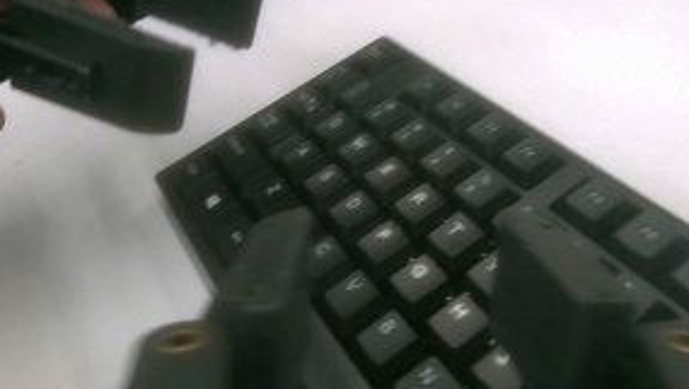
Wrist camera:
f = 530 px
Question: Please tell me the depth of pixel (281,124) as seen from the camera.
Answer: Along the camera's viewing axis, pixel (281,124) is 22.3cm out.

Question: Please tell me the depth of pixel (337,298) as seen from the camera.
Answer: Along the camera's viewing axis, pixel (337,298) is 15.9cm out.

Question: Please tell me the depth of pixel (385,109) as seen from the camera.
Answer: Along the camera's viewing axis, pixel (385,109) is 21.1cm out.

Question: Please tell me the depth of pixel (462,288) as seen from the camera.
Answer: Along the camera's viewing axis, pixel (462,288) is 15.4cm out.

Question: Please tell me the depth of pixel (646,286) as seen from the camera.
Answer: Along the camera's viewing axis, pixel (646,286) is 14.0cm out.

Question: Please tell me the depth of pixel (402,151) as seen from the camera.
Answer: Along the camera's viewing axis, pixel (402,151) is 19.4cm out.

